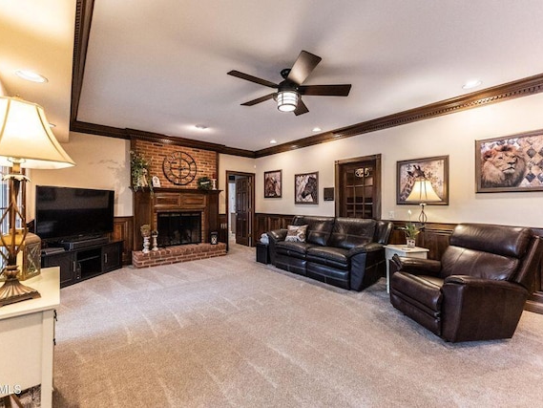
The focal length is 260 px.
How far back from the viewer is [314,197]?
5803 mm

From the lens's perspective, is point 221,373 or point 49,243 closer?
point 221,373

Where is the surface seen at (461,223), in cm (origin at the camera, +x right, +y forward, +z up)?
(268, 367, -27)

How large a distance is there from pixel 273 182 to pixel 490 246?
15.7 ft

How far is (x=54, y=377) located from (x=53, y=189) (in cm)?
302

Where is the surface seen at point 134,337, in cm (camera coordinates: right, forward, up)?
(-126, 238, -123)

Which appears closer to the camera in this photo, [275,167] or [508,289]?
[508,289]

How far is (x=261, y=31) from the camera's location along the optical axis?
2.19m

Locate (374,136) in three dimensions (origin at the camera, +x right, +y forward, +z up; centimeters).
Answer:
(187, 473, 123)

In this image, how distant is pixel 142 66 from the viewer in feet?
9.00

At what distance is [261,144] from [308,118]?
2.24m

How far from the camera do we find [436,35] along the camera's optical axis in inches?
88.7

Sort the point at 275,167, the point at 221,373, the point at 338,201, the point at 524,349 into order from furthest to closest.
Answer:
the point at 275,167, the point at 338,201, the point at 524,349, the point at 221,373

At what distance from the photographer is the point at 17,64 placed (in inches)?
89.1

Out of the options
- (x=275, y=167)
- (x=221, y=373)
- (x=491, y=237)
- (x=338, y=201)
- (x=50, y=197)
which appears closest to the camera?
(x=221, y=373)

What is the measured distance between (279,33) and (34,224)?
165 inches

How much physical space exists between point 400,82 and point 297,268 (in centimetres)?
310

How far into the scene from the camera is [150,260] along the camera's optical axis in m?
4.92

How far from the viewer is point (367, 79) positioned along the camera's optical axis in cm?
309

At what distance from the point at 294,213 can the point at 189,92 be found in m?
3.76

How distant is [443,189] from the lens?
384 centimetres

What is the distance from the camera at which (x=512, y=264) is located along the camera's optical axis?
8.29ft

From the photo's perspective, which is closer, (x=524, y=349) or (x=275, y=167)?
(x=524, y=349)
